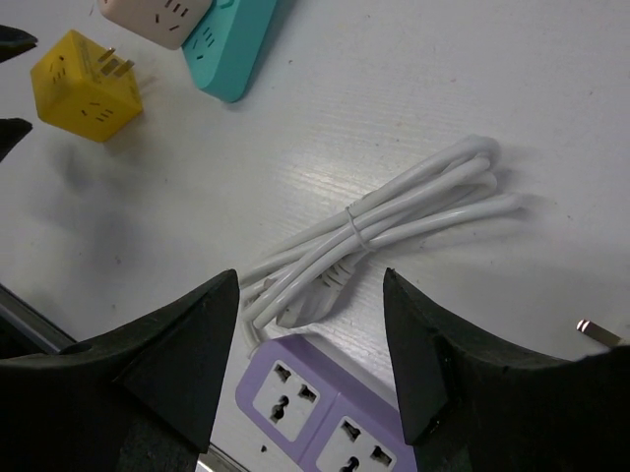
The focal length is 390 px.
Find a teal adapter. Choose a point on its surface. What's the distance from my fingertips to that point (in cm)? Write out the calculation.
Where the fingertips would meet: pixel (308, 282), depth ≈ 14.9 cm
Teal adapter: pixel (221, 48), depth ≈ 27.4 cm
Ahead = object depth - fingertip depth = 27.4 - 14.9 = 12.5 cm
Right of the fingertips ≈ -6.7 cm
Down from the fingertips ≈ -15.1 cm
Straight-line distance = √(ahead² + right² + down²) = √(12.5² + (-6.7)² + (-15.1)²) = 20.7 cm
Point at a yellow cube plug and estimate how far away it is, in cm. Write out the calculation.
Location: (86, 92)
Edges: (66, 130), (107, 49)
Size in pixels = √((107 - 66)² + (130 - 49)²) = 91 px
Physical size ≈ 8.0 cm
Distance from the camera = focal length × physical size / size in pixels = 390 × 8.0 / 91 = 34.3 cm
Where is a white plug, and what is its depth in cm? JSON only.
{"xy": [164, 22], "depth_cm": 27.4}
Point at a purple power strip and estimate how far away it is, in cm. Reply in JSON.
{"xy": [345, 397], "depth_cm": 20.8}
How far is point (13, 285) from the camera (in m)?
0.402
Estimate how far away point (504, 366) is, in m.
0.062
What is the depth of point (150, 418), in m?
0.076
